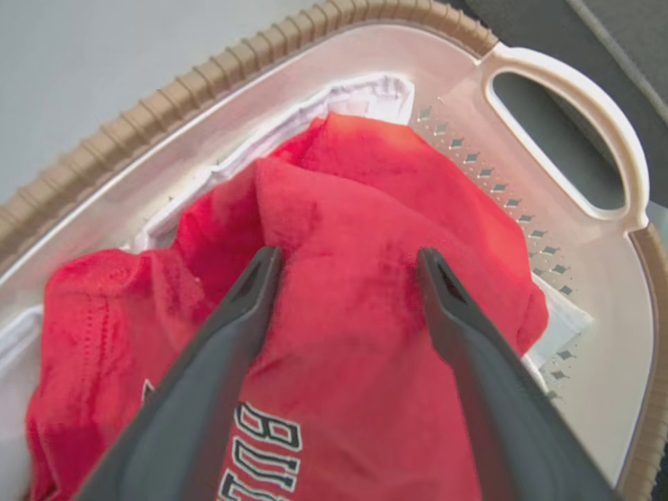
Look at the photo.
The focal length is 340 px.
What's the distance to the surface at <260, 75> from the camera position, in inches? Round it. 5
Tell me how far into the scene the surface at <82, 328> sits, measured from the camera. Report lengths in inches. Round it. 4
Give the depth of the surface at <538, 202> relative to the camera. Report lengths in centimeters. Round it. 19
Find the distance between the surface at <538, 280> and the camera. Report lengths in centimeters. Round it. 22
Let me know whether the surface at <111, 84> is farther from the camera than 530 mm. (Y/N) N
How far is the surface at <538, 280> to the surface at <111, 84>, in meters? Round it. 0.33
